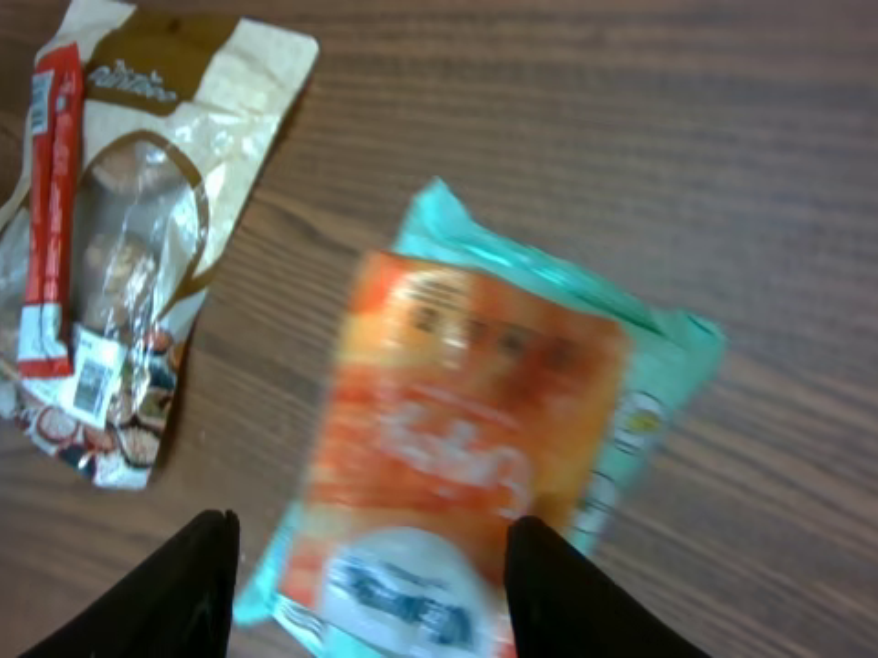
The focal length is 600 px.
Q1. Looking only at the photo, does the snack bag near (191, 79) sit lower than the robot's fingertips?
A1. No.

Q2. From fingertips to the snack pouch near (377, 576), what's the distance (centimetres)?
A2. Something like 2.7 centimetres.

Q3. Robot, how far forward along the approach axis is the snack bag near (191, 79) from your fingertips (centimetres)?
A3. About 22.4 centimetres, forward only.

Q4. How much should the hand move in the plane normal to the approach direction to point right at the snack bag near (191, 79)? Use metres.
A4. It's 0.087 metres to the left and 0.062 metres up in the gripper's frame.

